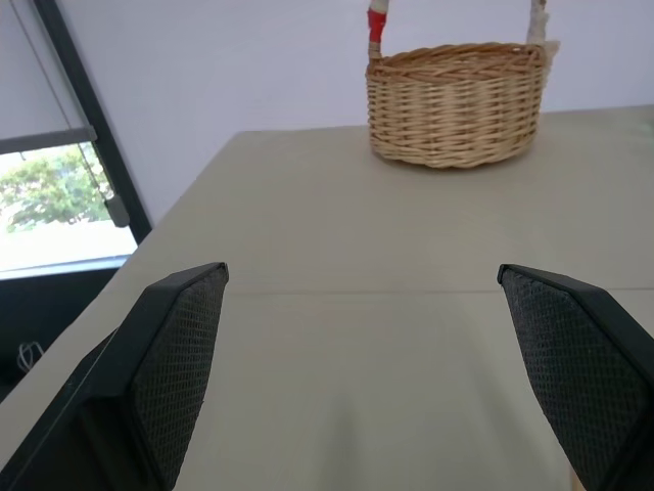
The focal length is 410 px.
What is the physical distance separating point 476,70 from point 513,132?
8.0 centimetres

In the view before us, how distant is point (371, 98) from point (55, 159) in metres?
0.916

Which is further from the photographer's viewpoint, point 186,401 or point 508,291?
point 508,291

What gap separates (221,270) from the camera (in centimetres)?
9.9

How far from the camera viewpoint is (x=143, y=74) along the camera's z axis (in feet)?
2.736

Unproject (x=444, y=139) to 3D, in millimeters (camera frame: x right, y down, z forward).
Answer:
(122, -114, 421)

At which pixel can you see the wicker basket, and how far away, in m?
(457, 100), 0.398 m

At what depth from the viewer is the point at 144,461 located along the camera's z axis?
62mm

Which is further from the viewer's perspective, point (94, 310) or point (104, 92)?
point (104, 92)

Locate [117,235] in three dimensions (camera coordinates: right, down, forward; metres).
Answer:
(-0.570, -0.034, 1.089)

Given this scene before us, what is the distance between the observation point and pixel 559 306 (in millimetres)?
77

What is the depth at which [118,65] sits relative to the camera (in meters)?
0.833

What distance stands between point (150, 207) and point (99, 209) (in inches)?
5.80

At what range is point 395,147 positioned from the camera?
0.457 metres

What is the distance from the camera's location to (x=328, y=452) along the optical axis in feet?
0.631

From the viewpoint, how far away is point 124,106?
88.2 cm

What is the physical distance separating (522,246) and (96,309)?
1.119ft

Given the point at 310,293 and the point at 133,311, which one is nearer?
the point at 133,311
